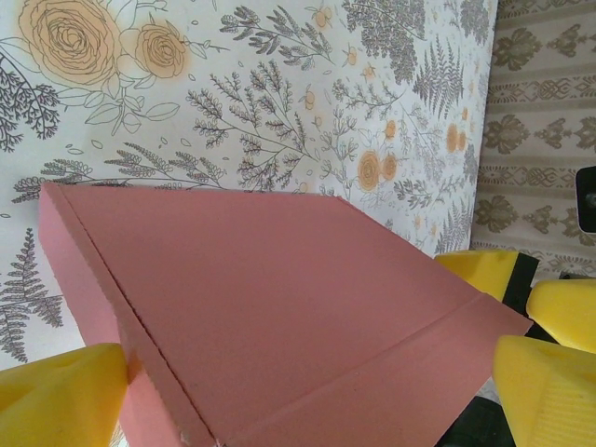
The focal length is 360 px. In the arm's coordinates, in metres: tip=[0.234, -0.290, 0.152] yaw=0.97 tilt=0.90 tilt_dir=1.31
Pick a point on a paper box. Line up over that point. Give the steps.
Paper box: pixel (282, 323)
Spot straight below the gripper: (264, 337)
Gap right in the picture ≈ 0.012 m
Gap up in the picture ≈ -0.002 m
Picture right, in the arm's axes = (cos(yaw), sin(yaw)) = (cos(0.97), sin(0.97)) = (0.565, 0.825)
Picture up, in the arm's axes = (-sin(yaw), cos(yaw)) = (-0.825, 0.565)
Move = gap right × picture right + gap up × picture up = 0.012 × (0.565, 0.825) + (-0.002) × (-0.825, 0.565) = (0.008, 0.009) m
Target = tip + move = (0.234, -0.290) + (0.008, 0.009) = (0.242, -0.281) m
Length of the move = √(0.008² + 0.009²) = 0.012 m
Lined up to begin with (within 0.02 m)? 0.012 < 0.02, so yes
